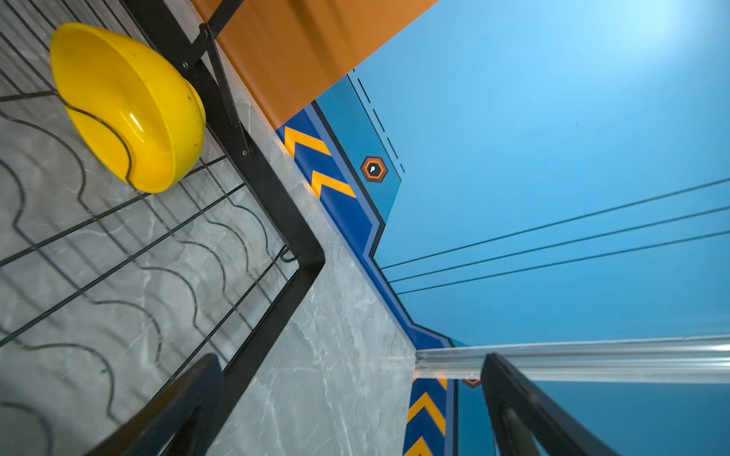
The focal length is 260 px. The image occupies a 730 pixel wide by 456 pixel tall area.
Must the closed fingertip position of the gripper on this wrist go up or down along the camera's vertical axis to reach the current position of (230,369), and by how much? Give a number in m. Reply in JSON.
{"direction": "down", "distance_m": 0.080}

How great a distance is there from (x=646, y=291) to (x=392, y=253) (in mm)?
387

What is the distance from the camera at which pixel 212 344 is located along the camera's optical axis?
247 millimetres

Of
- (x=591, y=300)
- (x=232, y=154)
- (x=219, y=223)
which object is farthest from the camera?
(x=591, y=300)

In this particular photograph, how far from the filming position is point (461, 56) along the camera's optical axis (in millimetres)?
312

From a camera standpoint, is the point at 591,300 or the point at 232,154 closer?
the point at 232,154

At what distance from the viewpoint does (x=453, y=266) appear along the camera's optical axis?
18.75 inches

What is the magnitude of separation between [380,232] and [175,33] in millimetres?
380

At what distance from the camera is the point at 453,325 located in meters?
0.555

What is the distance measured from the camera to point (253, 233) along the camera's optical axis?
0.314m

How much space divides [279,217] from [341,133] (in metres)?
0.170

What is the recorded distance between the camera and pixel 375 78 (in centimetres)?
35.5

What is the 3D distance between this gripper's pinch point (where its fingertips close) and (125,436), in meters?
0.063

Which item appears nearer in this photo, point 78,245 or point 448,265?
point 78,245

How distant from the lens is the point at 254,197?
1.057 ft

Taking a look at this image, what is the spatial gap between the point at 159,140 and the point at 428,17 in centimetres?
31.5

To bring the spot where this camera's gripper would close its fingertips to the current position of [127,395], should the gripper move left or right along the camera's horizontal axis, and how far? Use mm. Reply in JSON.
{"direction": "left", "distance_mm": 173}

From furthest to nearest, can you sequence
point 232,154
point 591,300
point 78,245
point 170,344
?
point 591,300, point 232,154, point 170,344, point 78,245

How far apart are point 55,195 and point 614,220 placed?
1.978 ft

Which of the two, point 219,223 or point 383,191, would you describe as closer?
point 219,223

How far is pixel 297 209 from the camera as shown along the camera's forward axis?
309 mm

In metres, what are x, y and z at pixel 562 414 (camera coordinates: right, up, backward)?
(0.055, -0.048, -0.068)

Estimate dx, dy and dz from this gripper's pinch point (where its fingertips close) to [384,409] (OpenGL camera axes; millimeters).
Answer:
(52, -259, -353)

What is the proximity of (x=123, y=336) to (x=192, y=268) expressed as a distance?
0.228 ft

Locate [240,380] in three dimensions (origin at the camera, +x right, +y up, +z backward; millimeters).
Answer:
(-97, -126, -215)

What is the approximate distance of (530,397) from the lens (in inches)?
2.88

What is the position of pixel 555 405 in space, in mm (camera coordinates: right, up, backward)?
(55, -48, -71)
